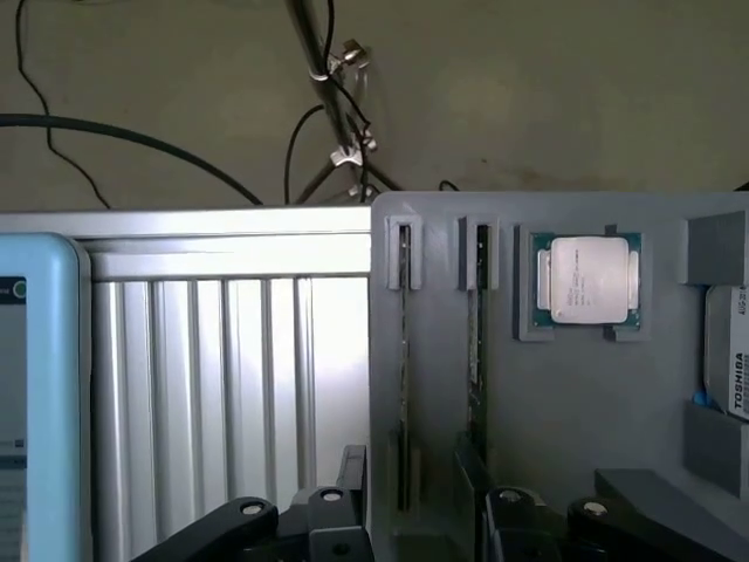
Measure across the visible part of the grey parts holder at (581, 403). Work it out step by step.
Physical size ≈ 17.0 cm
Edges: (371, 376), (700, 376)
Apparent size = 700 − 371 = 329 px
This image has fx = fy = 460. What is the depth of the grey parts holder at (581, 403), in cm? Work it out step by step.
Distance from the camera = focal length × physical size ÷ apparent size = 460 × 17.0 ÷ 329 = 23.8 cm
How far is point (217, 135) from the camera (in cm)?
110.1
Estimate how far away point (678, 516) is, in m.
0.191
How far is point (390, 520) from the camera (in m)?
0.238
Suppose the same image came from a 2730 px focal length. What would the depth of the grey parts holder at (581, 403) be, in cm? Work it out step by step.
Distance from the camera = focal length × physical size ÷ apparent size = 2730 × 17.0 ÷ 329 = 141.1 cm
